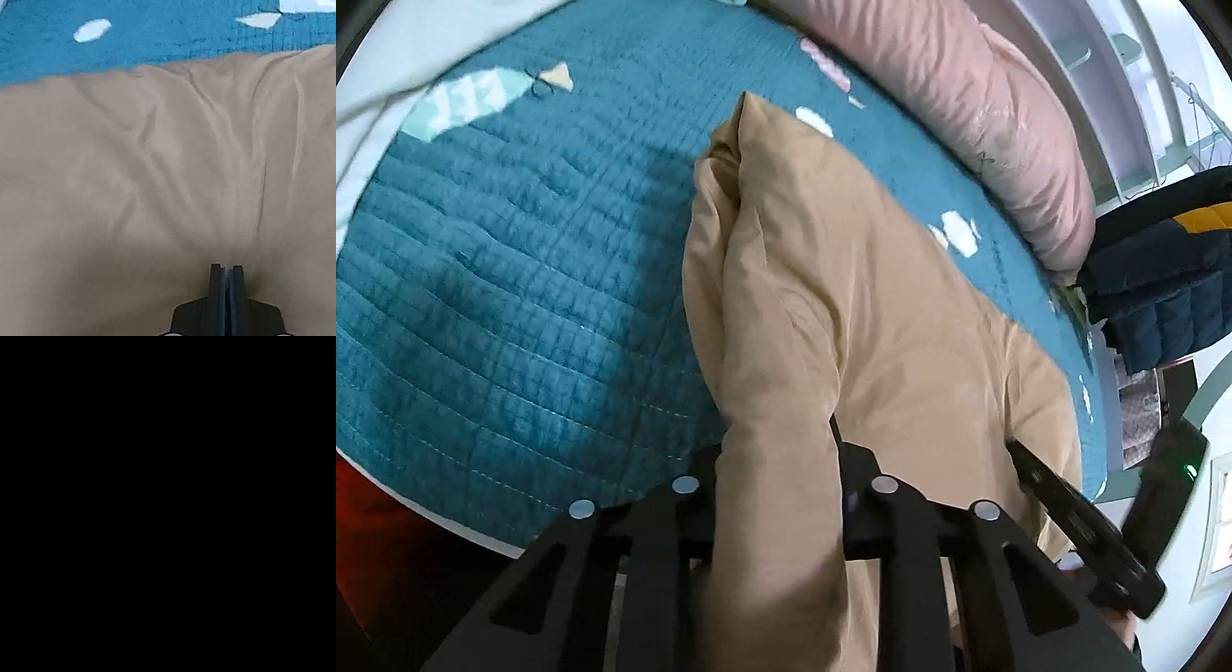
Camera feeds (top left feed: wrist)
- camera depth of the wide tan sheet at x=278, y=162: 13.4 cm
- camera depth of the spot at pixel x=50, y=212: 15.0 cm
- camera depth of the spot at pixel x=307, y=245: 11.3 cm
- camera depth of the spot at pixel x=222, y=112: 15.4 cm
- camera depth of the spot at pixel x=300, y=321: 9.9 cm
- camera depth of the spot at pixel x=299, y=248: 11.4 cm
